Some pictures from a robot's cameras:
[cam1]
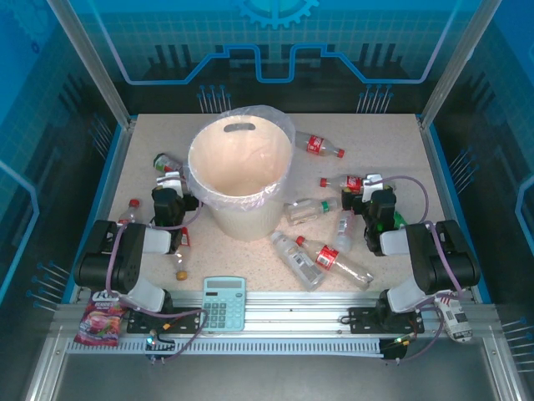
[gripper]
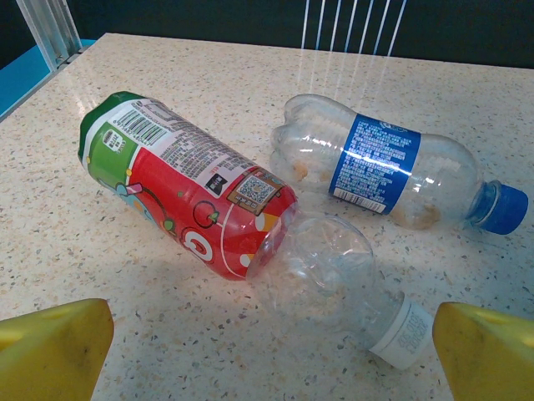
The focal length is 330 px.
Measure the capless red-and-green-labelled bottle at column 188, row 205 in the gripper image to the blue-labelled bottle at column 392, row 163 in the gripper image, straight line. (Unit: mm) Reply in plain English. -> Taking depth into account, the capless red-and-green-labelled bottle at column 188, row 205 in the gripper image and the blue-labelled bottle at column 392, row 163 in the gripper image are 119 millimeters apart.
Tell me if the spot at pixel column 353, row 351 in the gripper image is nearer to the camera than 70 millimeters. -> no
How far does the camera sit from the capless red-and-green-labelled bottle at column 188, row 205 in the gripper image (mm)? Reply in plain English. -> The capless red-and-green-labelled bottle at column 188, row 205 in the gripper image appears at a camera distance of 156 millimeters.
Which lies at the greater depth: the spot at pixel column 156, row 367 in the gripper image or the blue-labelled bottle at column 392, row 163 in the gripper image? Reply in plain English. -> Seen from the camera, of the spot at pixel column 156, row 367 in the gripper image and the blue-labelled bottle at column 392, row 163 in the gripper image the further one is the blue-labelled bottle at column 392, row 163 in the gripper image.
